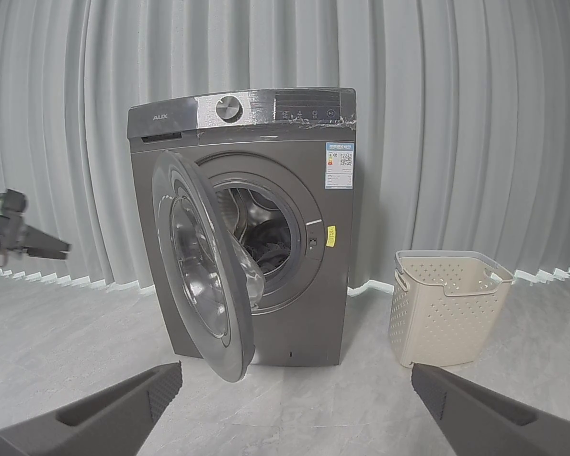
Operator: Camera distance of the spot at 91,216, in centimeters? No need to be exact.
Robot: approx. 115 centimeters
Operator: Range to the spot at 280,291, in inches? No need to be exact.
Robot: approx. 27 inches
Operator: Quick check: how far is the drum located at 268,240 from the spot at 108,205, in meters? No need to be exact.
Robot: approx. 0.95 meters
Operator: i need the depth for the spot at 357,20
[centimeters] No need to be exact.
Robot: approx. 89 centimeters
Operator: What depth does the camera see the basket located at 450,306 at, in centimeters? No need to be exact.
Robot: approx. 64 centimeters
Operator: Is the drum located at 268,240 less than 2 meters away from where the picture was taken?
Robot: yes
